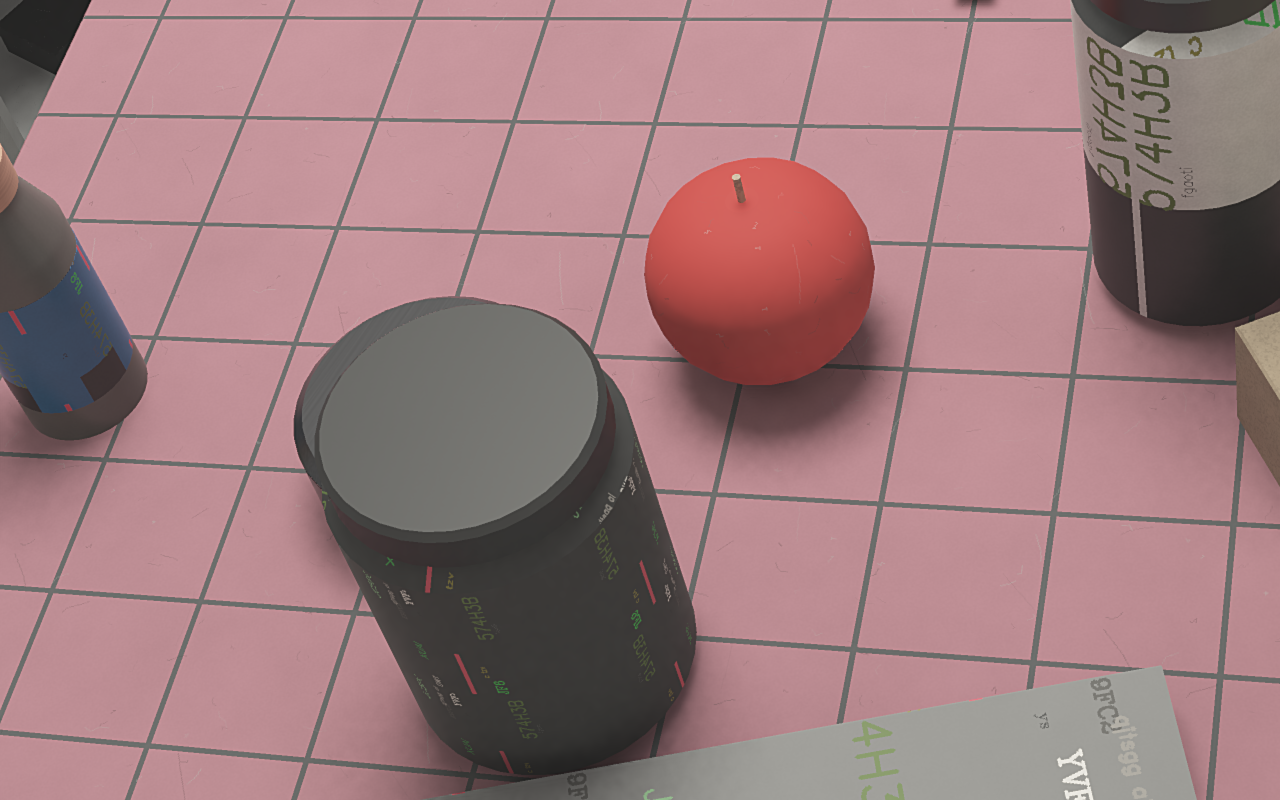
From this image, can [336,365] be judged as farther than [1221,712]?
Yes

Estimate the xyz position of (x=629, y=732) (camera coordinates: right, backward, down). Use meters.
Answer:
(-0.003, -0.724, 0.094)

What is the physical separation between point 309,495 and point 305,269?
0.10 m

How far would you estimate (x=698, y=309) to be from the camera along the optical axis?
2.516 ft

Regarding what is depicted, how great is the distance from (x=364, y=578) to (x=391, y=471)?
0.03 m

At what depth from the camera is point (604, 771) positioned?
0.71 m

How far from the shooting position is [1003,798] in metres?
0.68

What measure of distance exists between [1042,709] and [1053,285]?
16.9 cm

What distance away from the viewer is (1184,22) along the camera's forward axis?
68.6cm

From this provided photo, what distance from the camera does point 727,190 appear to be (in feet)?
2.53

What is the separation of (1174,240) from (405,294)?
0.26 metres

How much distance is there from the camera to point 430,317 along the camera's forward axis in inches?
27.19

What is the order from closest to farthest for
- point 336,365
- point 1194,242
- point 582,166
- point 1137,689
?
point 1137,689
point 1194,242
point 336,365
point 582,166

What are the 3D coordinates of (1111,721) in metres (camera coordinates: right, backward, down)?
(0.127, -0.686, 0.086)

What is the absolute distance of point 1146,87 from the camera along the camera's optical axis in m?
0.71

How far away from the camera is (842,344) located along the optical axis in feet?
2.57

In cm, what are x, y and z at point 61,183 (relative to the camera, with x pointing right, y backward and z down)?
(-21.1, -93.1, -7.9)

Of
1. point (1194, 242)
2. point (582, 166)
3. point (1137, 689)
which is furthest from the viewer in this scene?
point (582, 166)

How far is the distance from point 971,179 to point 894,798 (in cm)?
24.4

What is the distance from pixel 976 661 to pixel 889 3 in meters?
0.28

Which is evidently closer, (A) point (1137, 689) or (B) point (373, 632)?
(A) point (1137, 689)

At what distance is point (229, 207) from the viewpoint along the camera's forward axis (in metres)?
0.91
